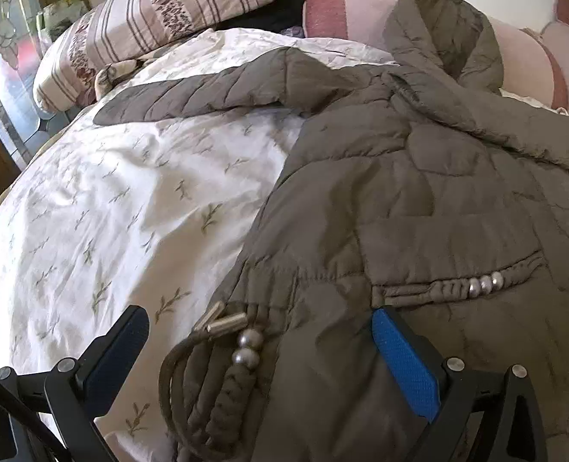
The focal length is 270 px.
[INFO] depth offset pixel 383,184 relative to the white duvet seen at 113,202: -5.0cm.
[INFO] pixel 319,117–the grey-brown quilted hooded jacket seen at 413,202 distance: 13.1cm.
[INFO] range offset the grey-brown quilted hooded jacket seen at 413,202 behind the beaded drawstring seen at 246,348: 5.4cm.
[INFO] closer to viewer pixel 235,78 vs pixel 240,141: Pixel 240,141.
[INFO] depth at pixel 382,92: 27.7cm.
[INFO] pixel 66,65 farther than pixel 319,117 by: 18.1cm.
